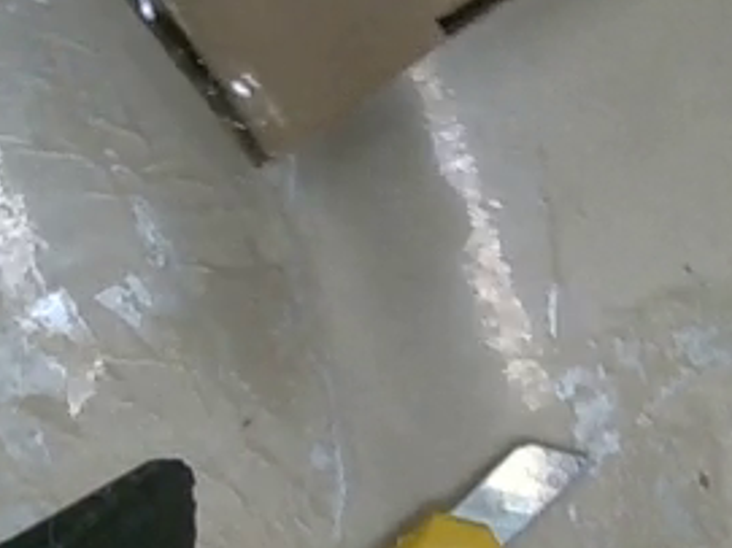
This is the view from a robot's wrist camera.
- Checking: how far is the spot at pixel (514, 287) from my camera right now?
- From the look of it, the spot at pixel (514, 287) is 0.248 metres from the camera.
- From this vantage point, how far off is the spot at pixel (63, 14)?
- The spot at pixel (63, 14) appears at a camera distance of 0.226 metres.
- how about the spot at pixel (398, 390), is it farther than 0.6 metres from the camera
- Nope.
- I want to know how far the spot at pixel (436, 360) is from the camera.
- The spot at pixel (436, 360) has a depth from the camera of 0.250 metres.
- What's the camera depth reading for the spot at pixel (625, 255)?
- Looking through the camera, the spot at pixel (625, 255) is about 0.249 metres away.
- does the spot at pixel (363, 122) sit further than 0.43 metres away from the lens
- Nope.
